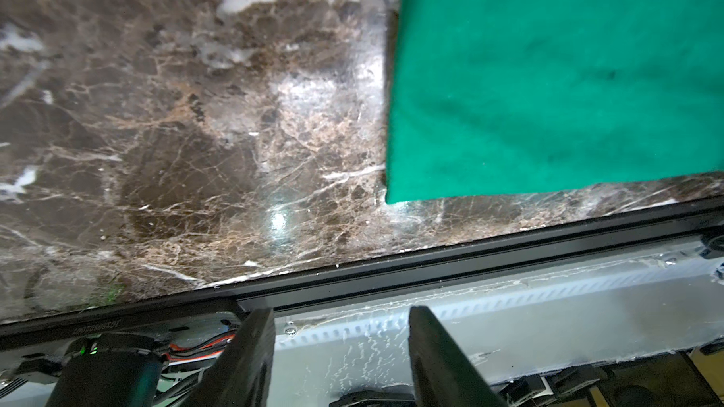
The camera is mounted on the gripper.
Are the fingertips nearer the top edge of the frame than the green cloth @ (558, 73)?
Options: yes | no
no
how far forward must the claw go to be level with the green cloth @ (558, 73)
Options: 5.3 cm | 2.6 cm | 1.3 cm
5.3 cm
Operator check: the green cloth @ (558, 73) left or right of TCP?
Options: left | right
right
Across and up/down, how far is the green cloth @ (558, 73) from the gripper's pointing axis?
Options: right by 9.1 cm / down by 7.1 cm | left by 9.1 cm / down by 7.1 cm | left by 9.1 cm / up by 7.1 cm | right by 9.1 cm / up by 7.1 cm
right by 9.1 cm / up by 7.1 cm
